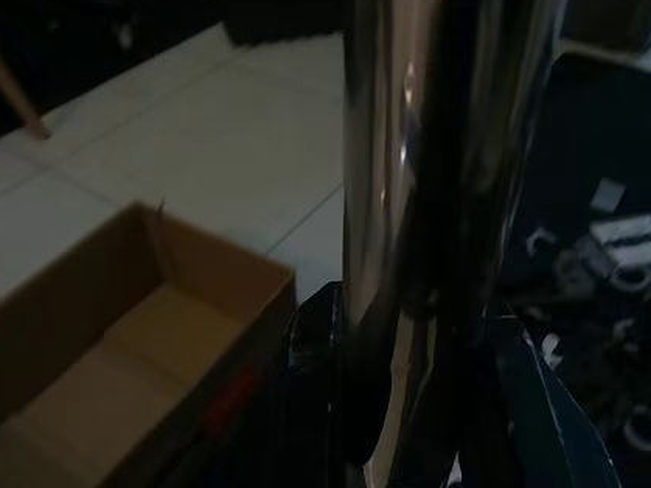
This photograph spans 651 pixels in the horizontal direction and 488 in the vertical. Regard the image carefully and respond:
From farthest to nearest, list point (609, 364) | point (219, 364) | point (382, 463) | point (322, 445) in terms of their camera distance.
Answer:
point (609, 364), point (219, 364), point (382, 463), point (322, 445)

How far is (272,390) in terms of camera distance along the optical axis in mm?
78

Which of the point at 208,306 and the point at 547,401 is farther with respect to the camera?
the point at 208,306

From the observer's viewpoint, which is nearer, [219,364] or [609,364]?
[219,364]

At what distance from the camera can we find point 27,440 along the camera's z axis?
821 mm

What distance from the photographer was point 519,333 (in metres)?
0.086

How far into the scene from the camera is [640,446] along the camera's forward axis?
0.787m

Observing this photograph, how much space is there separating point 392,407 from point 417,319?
1.6 cm

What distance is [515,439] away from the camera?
68 millimetres

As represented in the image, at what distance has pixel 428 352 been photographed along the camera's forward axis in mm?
75

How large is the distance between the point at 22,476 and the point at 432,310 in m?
0.856

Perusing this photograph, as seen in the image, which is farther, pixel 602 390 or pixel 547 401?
pixel 602 390

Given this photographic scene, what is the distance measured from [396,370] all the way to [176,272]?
36.12 inches

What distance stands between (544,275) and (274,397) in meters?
0.982

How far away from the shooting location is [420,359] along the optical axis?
0.076 metres

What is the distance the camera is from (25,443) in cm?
81.7

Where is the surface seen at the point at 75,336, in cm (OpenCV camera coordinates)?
(-34.1, 12.7, 88.6)

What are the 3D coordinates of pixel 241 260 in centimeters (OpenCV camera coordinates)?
(-10.9, 2.3, 84.5)

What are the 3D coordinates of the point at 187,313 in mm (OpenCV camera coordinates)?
(-204, 104, 957)

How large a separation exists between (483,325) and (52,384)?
903 mm

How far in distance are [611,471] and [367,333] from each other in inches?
1.21

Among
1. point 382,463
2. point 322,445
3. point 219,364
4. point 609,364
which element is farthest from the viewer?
point 609,364

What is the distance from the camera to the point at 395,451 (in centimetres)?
8.8
